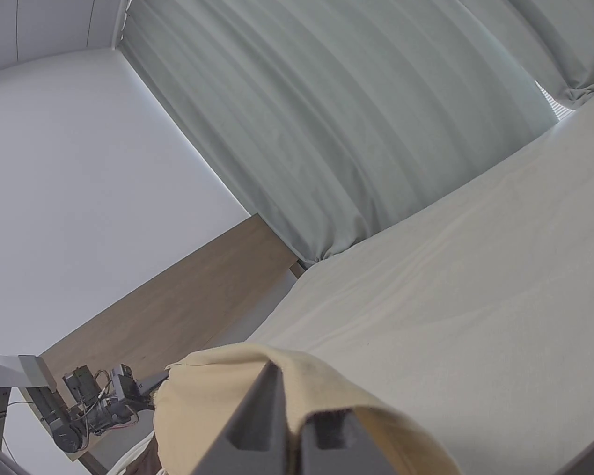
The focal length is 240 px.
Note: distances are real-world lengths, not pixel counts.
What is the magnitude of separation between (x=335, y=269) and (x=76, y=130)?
5.572 feet

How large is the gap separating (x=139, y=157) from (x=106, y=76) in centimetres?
88.5

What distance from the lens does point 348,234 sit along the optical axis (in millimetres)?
1237

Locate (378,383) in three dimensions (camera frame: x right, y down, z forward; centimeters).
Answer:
(12.8, 23.0, 34.0)

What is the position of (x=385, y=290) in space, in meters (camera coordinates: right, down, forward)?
(0.228, 0.137, 0.605)

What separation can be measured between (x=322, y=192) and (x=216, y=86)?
0.87 metres

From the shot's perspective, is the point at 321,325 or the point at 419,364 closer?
the point at 419,364

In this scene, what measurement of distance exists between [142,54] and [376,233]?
2070 millimetres

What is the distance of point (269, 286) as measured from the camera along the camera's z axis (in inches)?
51.67

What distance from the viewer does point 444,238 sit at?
1.958 feet

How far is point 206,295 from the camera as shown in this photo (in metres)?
1.11

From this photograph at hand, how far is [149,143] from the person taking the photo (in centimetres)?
133.2

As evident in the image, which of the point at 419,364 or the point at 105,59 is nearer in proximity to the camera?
the point at 419,364

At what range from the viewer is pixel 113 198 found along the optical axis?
108.0 centimetres

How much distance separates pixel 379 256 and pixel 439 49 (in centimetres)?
78.4

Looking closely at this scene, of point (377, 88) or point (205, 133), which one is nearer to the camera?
point (377, 88)

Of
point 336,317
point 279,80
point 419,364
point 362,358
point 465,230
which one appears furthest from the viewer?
point 279,80

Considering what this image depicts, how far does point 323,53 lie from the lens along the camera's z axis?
2.797 feet

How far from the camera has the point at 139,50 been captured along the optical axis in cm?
133.6

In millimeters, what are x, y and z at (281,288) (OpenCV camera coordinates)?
(-88, 292, 1387)

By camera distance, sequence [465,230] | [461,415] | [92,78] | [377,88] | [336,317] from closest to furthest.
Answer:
[461,415] → [465,230] → [336,317] → [377,88] → [92,78]

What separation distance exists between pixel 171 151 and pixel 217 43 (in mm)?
724

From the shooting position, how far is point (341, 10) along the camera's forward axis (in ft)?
2.37
